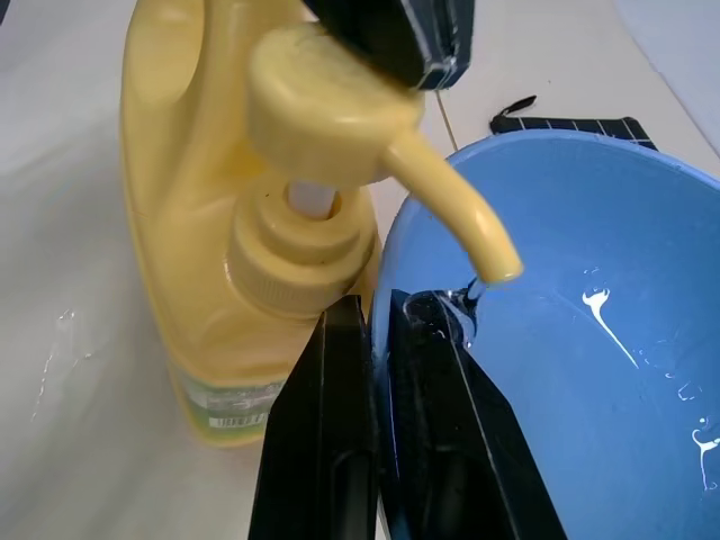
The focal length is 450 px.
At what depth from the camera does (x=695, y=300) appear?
140 mm

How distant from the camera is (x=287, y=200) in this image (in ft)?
0.298

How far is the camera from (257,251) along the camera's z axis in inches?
3.76

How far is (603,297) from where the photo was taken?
5.83 inches

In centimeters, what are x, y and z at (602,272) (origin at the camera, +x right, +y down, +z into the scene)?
(8.1, 0.1, 14.5)

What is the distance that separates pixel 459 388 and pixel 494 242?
0.023 metres

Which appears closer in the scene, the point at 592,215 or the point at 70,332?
the point at 592,215

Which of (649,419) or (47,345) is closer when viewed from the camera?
(649,419)

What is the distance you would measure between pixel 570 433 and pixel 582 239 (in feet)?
0.196

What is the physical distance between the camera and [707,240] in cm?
13.0

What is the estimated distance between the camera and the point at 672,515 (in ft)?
0.415

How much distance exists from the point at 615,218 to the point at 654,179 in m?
0.015

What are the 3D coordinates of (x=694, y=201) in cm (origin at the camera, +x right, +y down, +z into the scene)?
(9.8, -2.0, 12.6)

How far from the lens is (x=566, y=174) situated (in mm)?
123

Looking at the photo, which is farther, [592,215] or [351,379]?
[592,215]

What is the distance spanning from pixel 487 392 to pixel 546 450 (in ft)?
0.249

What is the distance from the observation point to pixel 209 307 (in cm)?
10.3
